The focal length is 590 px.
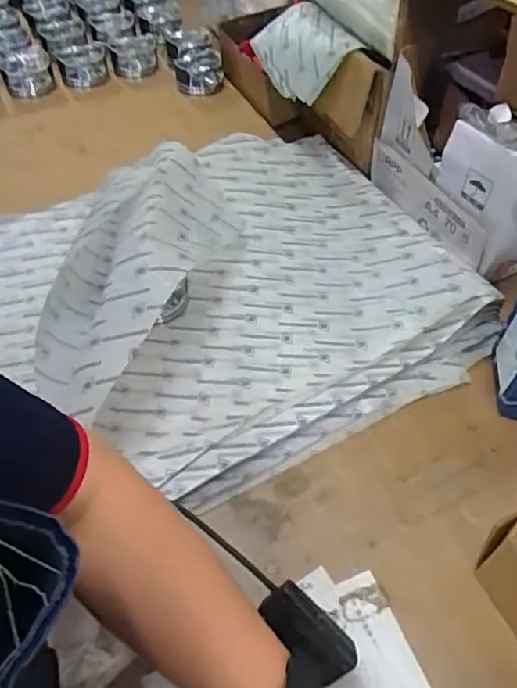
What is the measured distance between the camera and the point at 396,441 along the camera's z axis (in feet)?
2.024

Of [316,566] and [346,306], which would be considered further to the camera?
[346,306]

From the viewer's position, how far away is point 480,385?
0.653 metres

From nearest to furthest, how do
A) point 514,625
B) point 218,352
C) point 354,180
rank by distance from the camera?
1. point 514,625
2. point 218,352
3. point 354,180

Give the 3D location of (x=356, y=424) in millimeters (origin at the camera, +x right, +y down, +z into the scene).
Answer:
(105, 86, 629)

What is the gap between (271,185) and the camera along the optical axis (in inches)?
32.69

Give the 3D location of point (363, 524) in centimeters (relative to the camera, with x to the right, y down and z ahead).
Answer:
(9.9, 17.0, 55.9)

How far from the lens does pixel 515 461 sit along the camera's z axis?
60.4cm

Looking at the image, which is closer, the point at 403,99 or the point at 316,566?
the point at 316,566

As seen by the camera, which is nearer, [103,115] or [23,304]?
[23,304]

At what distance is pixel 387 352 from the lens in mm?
649

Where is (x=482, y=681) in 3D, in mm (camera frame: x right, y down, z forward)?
(179, 270, 476)

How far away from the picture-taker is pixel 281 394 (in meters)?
0.615

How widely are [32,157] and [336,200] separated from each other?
0.487 m

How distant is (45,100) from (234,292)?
1.800 feet

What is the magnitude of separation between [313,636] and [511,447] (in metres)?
0.326

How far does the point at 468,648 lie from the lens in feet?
1.608

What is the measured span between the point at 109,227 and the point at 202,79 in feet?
1.306

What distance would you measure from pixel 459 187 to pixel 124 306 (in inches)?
16.06

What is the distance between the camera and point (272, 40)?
81.6 cm

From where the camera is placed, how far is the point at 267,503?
0.579 meters

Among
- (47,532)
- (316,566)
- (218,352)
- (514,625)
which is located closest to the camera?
(47,532)

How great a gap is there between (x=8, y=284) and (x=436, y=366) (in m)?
0.511
